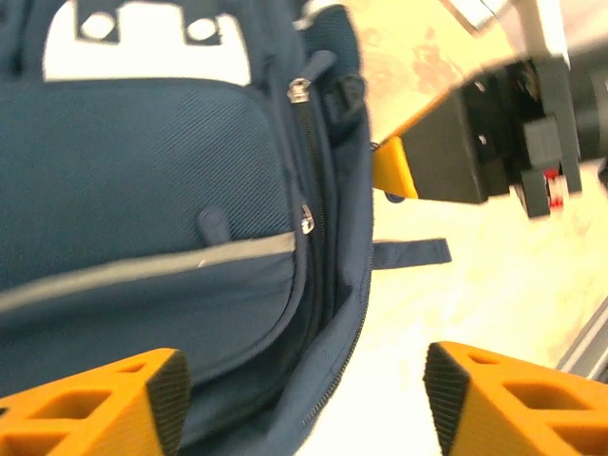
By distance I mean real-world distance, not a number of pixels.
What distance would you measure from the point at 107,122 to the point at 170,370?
132 millimetres

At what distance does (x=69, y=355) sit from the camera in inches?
5.96

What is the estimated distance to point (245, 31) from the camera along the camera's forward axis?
9.17 inches

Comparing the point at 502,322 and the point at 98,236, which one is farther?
the point at 502,322

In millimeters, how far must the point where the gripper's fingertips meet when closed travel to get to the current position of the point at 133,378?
40

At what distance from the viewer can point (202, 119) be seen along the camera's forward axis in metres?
0.18

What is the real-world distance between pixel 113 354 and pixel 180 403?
0.08m

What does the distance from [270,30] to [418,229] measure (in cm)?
21.6

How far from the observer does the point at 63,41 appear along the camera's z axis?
0.20 meters

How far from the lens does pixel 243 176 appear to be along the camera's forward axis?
184 millimetres

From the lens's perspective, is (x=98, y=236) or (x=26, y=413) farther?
(x=98, y=236)

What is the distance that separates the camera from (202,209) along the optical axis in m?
0.17

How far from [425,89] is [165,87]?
12.83 inches

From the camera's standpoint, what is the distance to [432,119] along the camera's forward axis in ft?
0.60

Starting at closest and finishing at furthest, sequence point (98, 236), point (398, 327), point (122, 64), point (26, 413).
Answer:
point (26, 413) < point (98, 236) < point (122, 64) < point (398, 327)

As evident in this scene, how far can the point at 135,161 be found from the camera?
168mm

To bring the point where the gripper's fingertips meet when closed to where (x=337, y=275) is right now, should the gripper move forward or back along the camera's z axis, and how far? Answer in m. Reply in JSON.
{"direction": "forward", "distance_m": 0.080}

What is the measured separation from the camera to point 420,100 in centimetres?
41.0

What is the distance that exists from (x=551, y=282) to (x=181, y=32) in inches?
17.04

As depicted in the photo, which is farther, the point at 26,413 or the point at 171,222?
the point at 171,222

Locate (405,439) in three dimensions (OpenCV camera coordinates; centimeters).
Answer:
(8.1, 16.4, 28.1)

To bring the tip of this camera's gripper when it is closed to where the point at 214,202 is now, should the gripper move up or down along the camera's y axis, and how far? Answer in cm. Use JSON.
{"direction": "up", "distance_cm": 4.5}

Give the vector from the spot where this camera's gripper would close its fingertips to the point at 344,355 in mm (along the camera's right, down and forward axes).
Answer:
(18, 21, 63)

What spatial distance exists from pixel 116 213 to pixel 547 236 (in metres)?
0.46

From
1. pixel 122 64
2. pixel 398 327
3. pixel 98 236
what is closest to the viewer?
pixel 98 236

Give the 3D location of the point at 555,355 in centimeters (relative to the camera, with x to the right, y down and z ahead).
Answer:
(26.0, 13.3, 37.3)

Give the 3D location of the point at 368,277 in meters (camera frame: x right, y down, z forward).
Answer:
(0.032, 0.024, 0.172)
